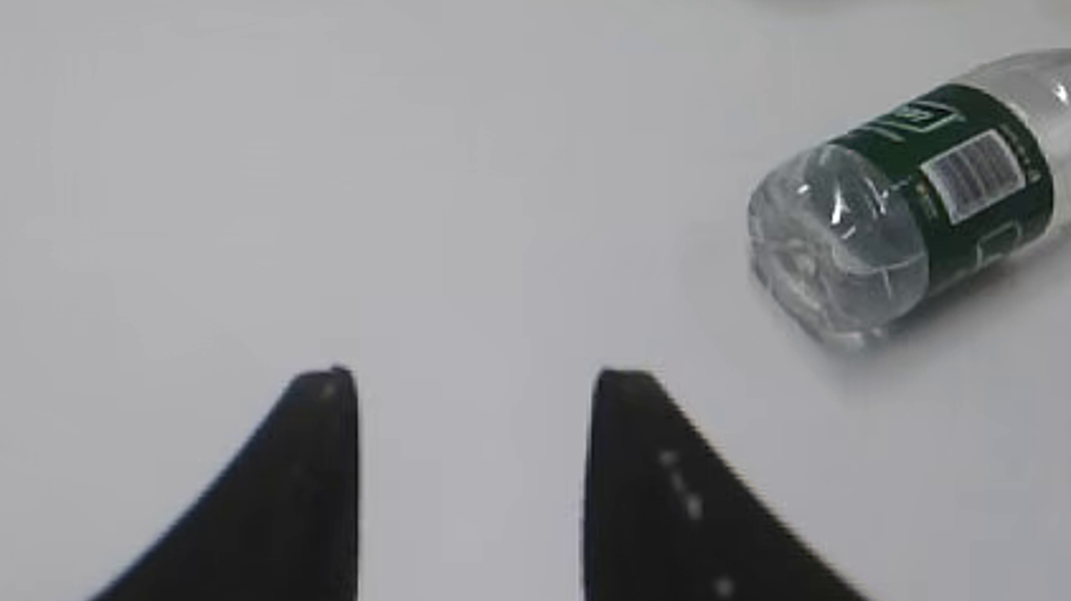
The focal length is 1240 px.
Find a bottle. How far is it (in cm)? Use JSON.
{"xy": [879, 219], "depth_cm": 38.1}
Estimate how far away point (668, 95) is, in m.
0.490
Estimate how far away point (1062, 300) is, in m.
0.418
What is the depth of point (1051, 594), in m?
0.353
